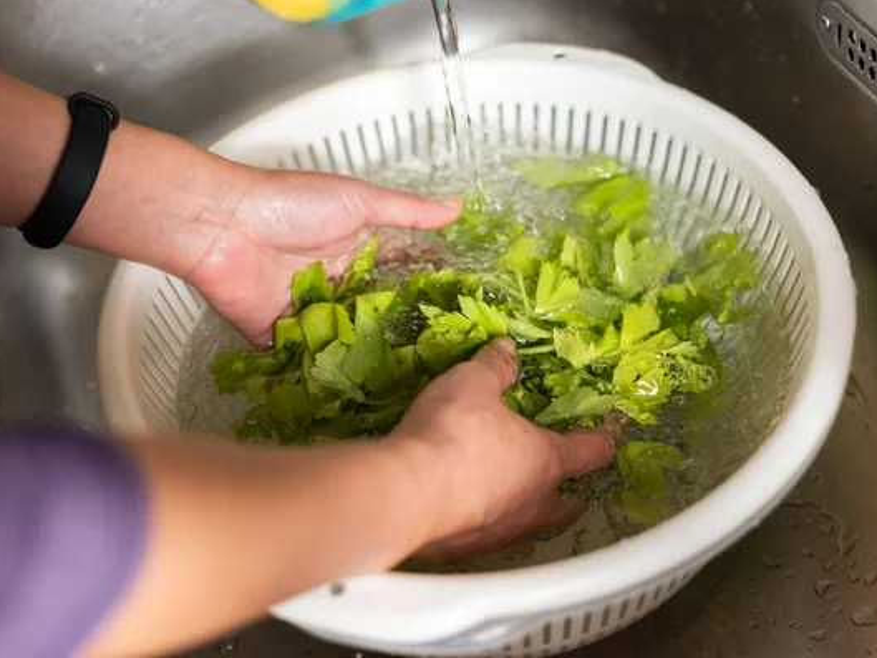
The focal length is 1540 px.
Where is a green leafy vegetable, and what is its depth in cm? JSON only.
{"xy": [521, 292], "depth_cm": 66.8}
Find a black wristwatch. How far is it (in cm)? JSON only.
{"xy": [73, 171], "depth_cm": 61.3}
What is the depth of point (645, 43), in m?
0.791
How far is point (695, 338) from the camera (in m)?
0.662
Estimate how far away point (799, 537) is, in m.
0.675
